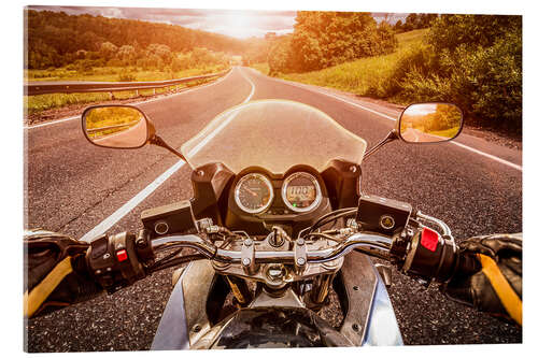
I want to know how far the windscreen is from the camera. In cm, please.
Around 75.5 cm.
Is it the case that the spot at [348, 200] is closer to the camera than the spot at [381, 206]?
No.
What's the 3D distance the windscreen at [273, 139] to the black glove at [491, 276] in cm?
Around 48.5 cm.
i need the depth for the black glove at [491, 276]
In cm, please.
Around 50.8 cm.
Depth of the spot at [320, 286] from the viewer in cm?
Around 65.0 cm.
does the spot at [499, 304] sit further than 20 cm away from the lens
Yes.
